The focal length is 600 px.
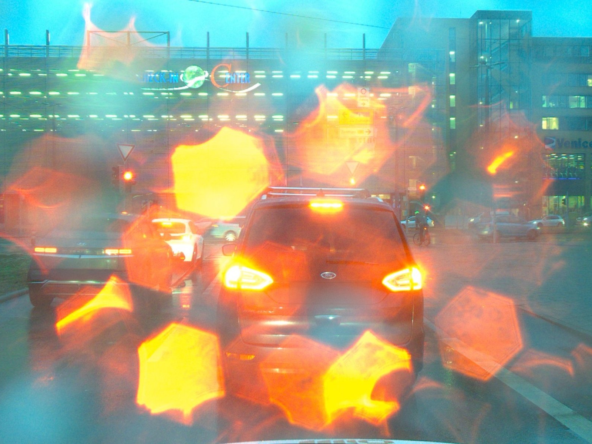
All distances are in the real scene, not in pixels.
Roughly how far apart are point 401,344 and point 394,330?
174mm

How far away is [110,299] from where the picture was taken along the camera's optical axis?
9886mm

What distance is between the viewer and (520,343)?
300 inches

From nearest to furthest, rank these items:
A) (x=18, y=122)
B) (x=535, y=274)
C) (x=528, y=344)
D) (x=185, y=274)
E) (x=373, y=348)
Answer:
(x=373, y=348)
(x=528, y=344)
(x=535, y=274)
(x=185, y=274)
(x=18, y=122)

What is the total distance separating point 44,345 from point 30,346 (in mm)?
233

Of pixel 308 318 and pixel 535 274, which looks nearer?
pixel 308 318

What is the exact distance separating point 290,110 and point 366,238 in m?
22.9

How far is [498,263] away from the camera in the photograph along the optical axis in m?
17.0

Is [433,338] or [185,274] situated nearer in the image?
[433,338]

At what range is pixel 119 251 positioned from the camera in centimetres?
992

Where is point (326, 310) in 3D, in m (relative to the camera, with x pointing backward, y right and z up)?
(-4.66, 0.24, -0.66)

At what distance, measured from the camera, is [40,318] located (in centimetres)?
960

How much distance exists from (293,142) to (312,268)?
22.7 meters

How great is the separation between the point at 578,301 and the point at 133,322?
24.1ft

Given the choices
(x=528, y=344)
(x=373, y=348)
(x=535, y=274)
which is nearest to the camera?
(x=373, y=348)

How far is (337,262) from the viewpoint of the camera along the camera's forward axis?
471 centimetres

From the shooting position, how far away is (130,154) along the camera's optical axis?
2578 cm

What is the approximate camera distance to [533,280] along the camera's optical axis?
1295 cm

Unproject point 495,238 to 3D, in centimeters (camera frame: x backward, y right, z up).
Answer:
(-3345, 1129, -89)

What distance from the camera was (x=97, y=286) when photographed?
9.76 metres

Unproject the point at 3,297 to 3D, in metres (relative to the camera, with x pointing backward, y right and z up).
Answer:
(-10.90, -5.25, -1.29)

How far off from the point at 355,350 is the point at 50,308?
668 cm

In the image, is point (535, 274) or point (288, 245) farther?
point (535, 274)
